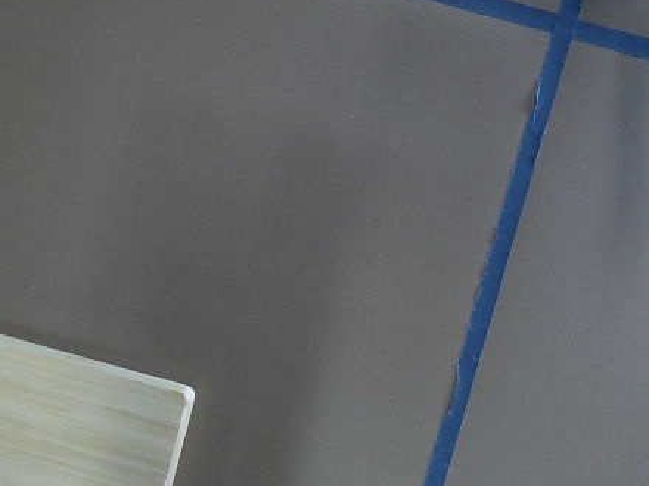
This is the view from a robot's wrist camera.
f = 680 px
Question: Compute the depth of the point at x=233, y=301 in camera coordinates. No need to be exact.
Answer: 35 cm

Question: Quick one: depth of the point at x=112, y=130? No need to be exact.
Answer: 35 cm

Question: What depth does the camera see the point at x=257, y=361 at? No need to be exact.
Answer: 34 cm

